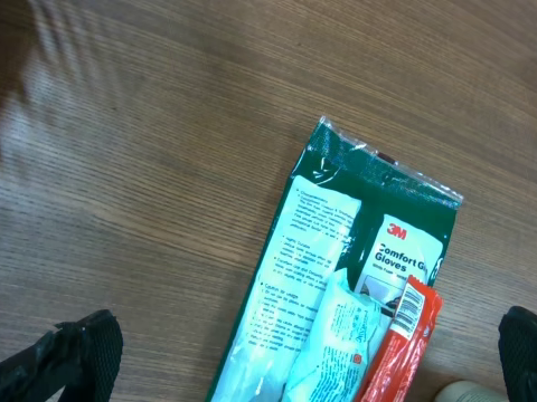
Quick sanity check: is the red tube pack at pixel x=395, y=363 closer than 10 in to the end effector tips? yes
